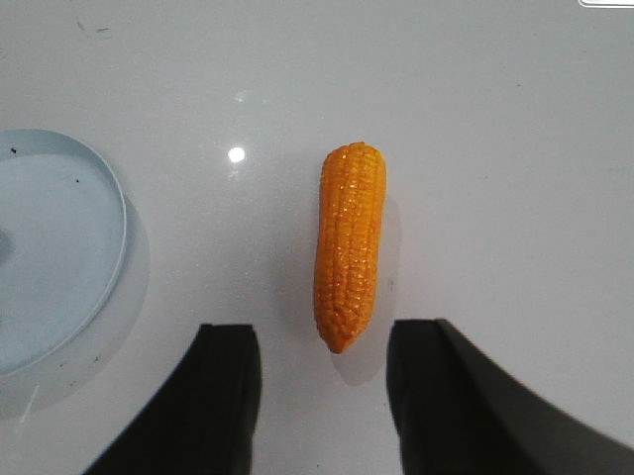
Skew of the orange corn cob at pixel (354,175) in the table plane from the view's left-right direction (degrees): 86
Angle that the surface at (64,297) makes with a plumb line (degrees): 89
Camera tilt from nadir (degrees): 21
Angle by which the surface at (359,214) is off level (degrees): 14
